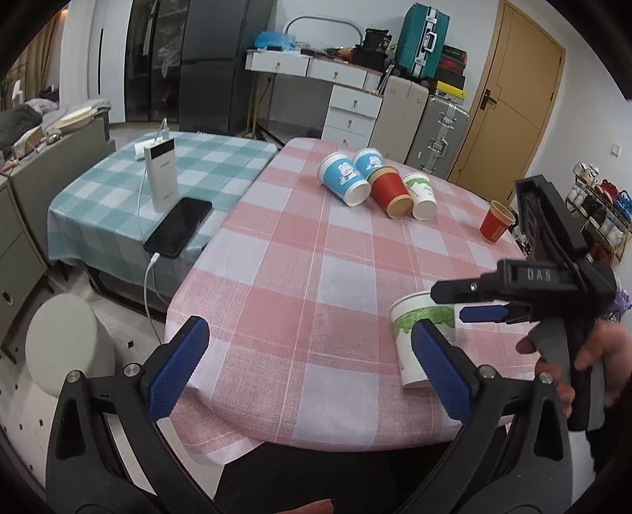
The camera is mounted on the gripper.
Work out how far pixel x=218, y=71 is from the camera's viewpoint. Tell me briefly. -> Seen from the camera, pixel x=218, y=71 lies at a depth of 135.8 centimetres.
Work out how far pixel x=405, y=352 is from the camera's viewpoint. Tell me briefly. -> Seen from the camera, pixel x=405, y=352 lies at a depth of 20.3 centimetres.
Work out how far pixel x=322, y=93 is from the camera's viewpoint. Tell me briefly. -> Seen from the camera, pixel x=322, y=93 lies at a depth of 181.2 centimetres.
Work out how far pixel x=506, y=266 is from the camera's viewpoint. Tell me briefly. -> Seen from the camera, pixel x=506, y=266 lies at a depth of 12.4 centimetres.
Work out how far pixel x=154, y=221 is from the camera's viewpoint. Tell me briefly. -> Seen from the camera, pixel x=154, y=221 lies at a depth of 42.5 centimetres.
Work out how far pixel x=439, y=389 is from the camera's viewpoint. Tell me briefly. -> Seen from the camera, pixel x=439, y=389 lies at a depth of 7.4 centimetres.
